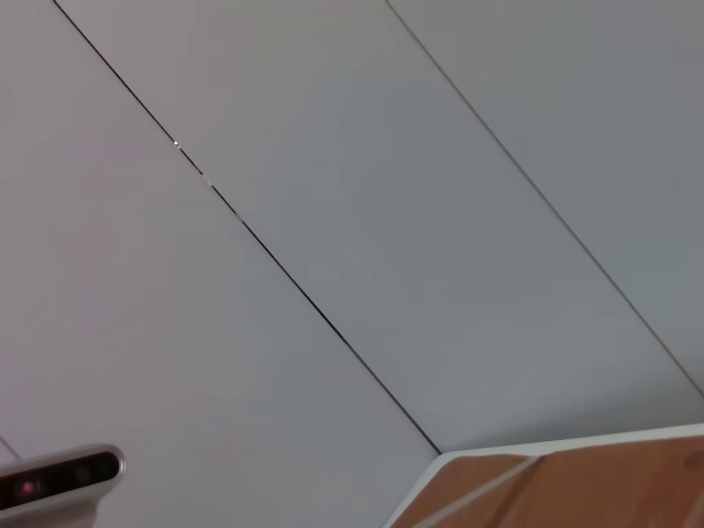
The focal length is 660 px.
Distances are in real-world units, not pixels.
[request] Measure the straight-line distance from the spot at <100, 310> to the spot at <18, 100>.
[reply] 8 in
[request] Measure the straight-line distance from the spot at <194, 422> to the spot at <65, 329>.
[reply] 6 in
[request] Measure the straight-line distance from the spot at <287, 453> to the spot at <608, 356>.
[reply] 13 in
